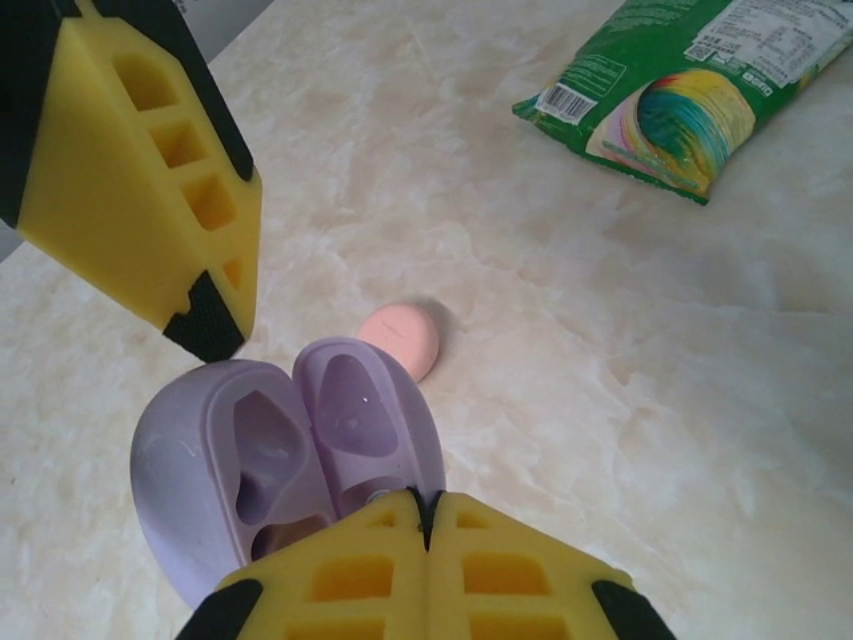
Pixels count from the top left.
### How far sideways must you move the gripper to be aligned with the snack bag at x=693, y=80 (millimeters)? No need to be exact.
139 millimetres to the right

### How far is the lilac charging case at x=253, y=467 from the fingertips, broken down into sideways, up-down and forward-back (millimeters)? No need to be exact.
29 millimetres to the left; 15 millimetres up; 2 millimetres back

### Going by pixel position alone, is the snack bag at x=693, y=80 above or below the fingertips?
above

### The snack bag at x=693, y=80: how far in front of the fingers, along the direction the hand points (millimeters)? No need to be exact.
229 millimetres

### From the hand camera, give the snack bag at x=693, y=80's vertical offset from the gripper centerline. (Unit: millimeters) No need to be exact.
70 millimetres up

